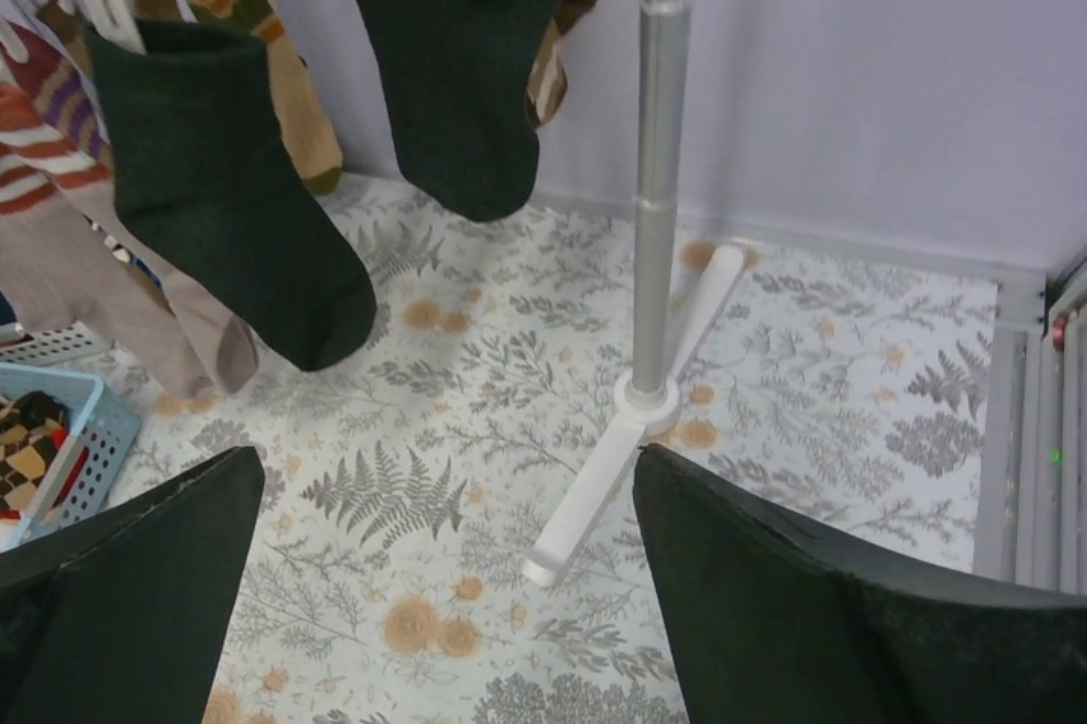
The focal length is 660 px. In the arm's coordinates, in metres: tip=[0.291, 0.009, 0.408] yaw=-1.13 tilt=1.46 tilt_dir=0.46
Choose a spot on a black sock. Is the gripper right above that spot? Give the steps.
Black sock: pixel (217, 205)
Where the gripper would land: (566, 692)
Offset right in the picture: about -0.140 m
Offset up in the picture: about 0.196 m
Picture right, in the arm's axes = (cos(yaw), sin(yaw)) = (cos(-1.13), sin(-1.13)) = (0.427, -0.904)
Picture up, in the arm's axes = (-sin(yaw), cos(yaw)) = (0.904, 0.427)
Move = offset right * picture right + offset up * picture up = -0.140 * (0.427, -0.904) + 0.196 * (0.904, 0.427) = (0.117, 0.210) m
Goal = tip + move = (0.291, 0.009) + (0.117, 0.210) = (0.408, 0.219) m
Distance to move = sqrt(0.117^2 + 0.210^2) = 0.240 m
Lined up (within 0.02 m)? 0.240 >= 0.02, so no
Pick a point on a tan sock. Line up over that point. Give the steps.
Tan sock: pixel (217, 333)
Where the gripper would land: (566, 692)
Offset right in the picture: about -0.207 m
Offset up in the picture: about 0.209 m
Picture right, in the arm's axes = (cos(yaw), sin(yaw)) = (cos(-1.13), sin(-1.13)) = (0.427, -0.904)
Picture up, in the arm's axes = (-sin(yaw), cos(yaw)) = (0.904, 0.427)
Move = offset right * picture right + offset up * picture up = -0.207 * (0.427, -0.904) + 0.209 * (0.904, 0.427) = (0.101, 0.276) m
Goal = tip + move = (0.291, 0.009) + (0.101, 0.276) = (0.392, 0.285) m
Distance to move = sqrt(0.101^2 + 0.276^2) = 0.294 m
Lined up to begin with (within 0.02 m)? 0.294 >= 0.02, so no
